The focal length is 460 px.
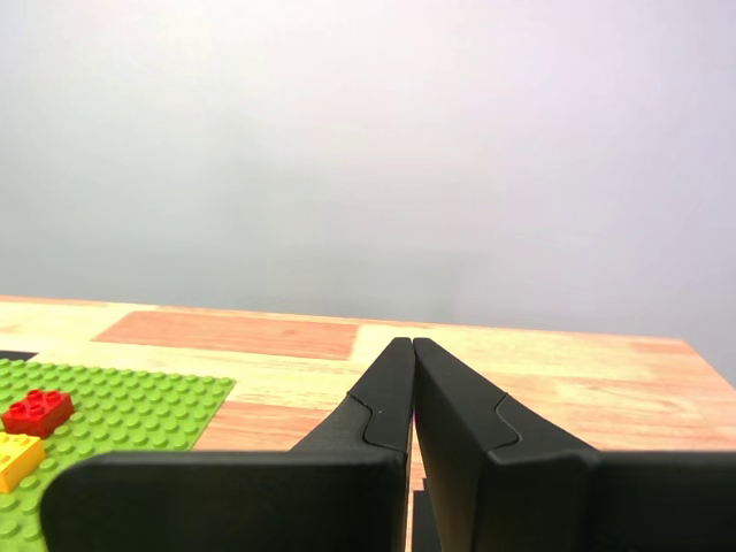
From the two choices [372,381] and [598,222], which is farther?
[598,222]

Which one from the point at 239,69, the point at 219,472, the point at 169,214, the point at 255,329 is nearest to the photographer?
the point at 219,472

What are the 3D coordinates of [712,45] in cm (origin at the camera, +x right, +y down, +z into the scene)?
(61.3, -42.0, 82.1)

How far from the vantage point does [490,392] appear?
7.6cm

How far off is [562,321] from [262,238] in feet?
2.378

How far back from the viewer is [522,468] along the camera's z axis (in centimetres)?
4.9

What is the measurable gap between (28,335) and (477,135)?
0.813 metres

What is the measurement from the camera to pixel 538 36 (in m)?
0.849

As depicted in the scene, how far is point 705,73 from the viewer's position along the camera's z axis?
32.92 inches

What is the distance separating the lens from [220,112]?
0.965 meters

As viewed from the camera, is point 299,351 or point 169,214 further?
point 169,214

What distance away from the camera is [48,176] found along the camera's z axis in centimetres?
105.6

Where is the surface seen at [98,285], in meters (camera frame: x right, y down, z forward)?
(-0.709, 0.025, 1.151)

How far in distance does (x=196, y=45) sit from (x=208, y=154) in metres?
0.218

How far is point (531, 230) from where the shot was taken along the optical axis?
3.229 ft

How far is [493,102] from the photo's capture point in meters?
0.900

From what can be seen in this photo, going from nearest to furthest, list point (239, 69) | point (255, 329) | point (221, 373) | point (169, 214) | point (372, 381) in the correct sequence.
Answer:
point (372, 381), point (221, 373), point (255, 329), point (239, 69), point (169, 214)

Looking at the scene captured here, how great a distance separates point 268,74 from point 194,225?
1.267 ft

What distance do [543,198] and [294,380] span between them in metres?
0.730

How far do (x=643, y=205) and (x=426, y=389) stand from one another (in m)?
1.021

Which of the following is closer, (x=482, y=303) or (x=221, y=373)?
(x=221, y=373)

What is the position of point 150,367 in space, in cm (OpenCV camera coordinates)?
(-22.2, 9.0, 44.4)

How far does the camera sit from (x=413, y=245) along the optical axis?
103.0 centimetres
